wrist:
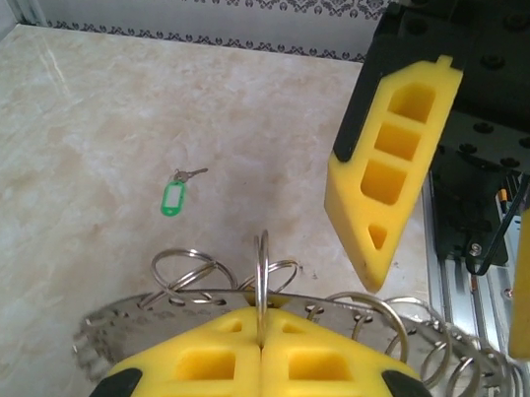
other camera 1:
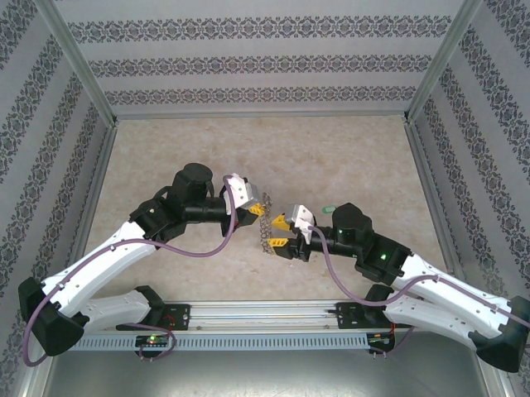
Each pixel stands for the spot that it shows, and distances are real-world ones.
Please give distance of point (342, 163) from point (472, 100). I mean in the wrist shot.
7 cm
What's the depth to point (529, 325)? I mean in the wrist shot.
10 cm
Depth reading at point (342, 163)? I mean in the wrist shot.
11 cm
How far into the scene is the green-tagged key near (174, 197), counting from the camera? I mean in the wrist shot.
46 cm
